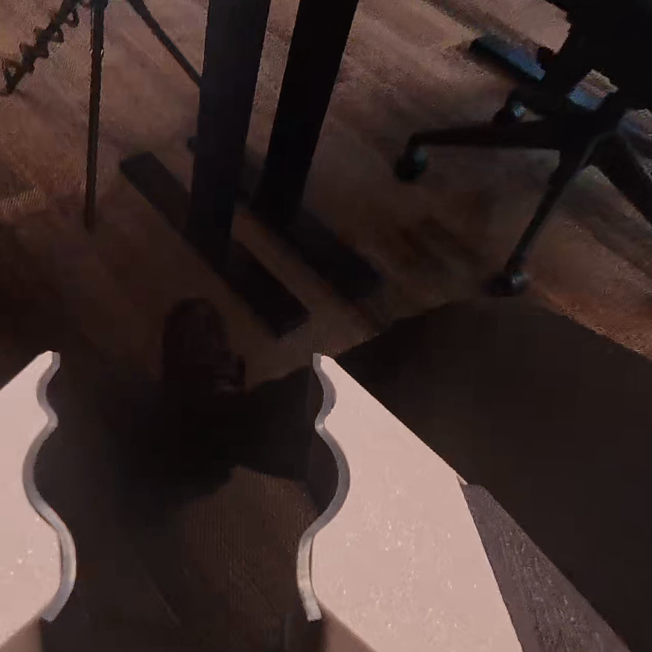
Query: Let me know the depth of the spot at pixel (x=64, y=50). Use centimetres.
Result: 150.3 centimetres
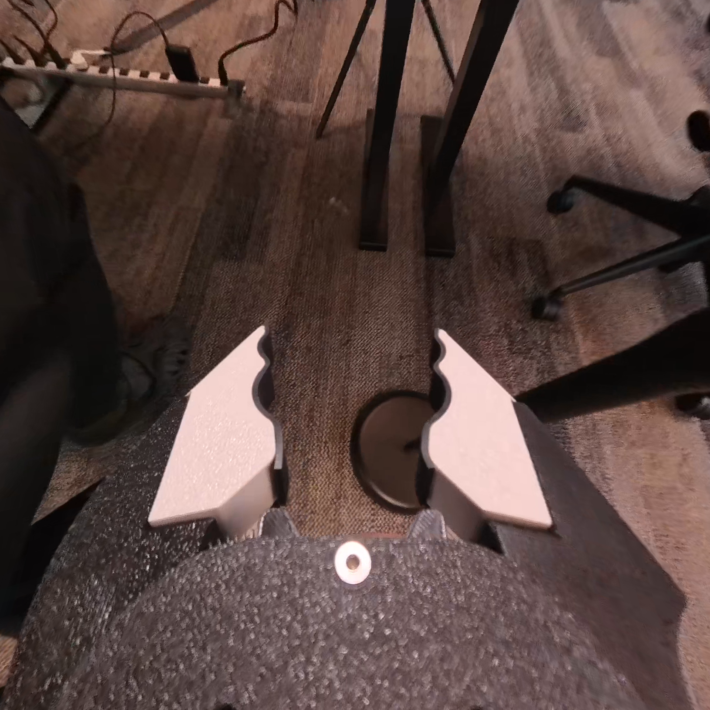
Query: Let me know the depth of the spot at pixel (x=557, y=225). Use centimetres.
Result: 88.2 centimetres
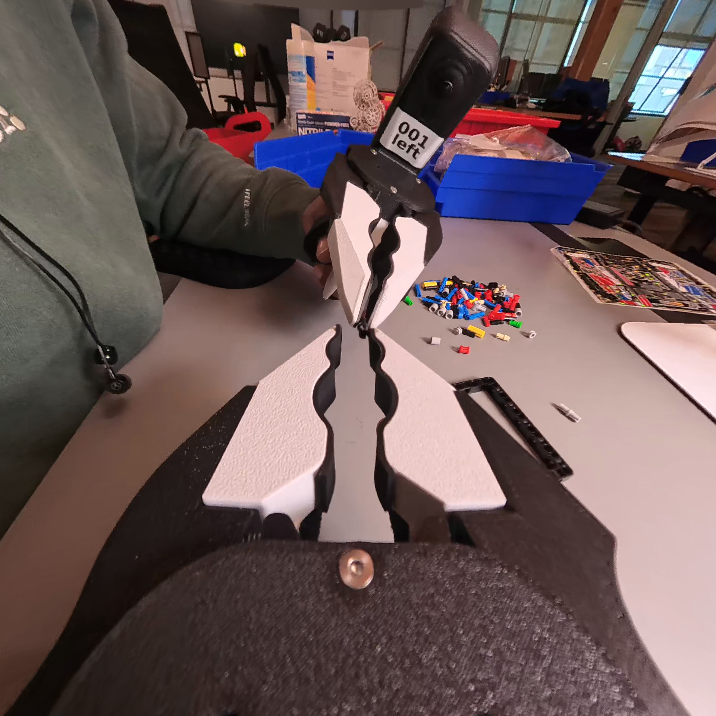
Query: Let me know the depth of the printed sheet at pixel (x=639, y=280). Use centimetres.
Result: 42.5 centimetres
